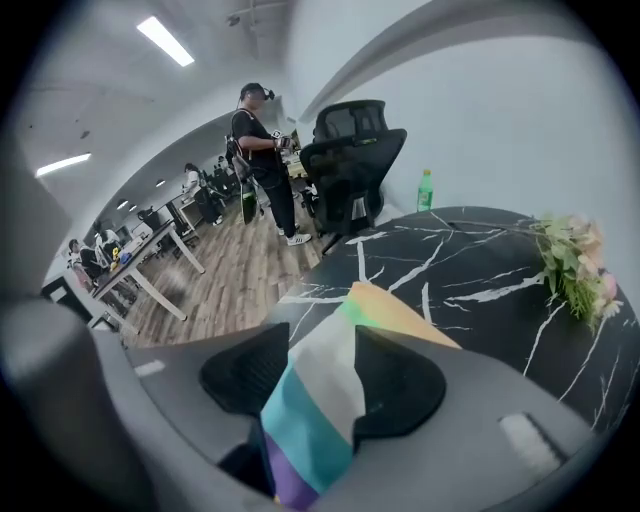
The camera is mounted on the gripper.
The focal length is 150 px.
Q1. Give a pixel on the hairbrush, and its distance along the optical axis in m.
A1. I don't see the hairbrush anywhere in the frame.

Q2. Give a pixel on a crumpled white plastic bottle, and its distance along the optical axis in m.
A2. I can't find the crumpled white plastic bottle in this picture.

Q3. the depth at the black office chair at <350, 161>, in m? Reply in plain English.
A3. Approximately 0.627 m.

Q4. Is there a green bottle in view? (Y/N)
A4. Y

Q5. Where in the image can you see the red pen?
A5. I don't see any red pen in this image.

